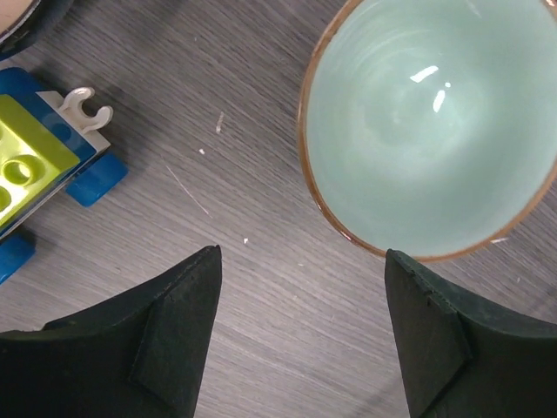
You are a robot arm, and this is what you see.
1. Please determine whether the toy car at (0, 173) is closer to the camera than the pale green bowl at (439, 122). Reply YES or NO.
YES
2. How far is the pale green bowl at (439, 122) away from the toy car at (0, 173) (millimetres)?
181 mm
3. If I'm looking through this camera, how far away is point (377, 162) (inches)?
7.2 in
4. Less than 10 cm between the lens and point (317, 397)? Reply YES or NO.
NO
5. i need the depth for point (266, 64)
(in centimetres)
18.9 cm
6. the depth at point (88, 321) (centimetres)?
7.7 cm
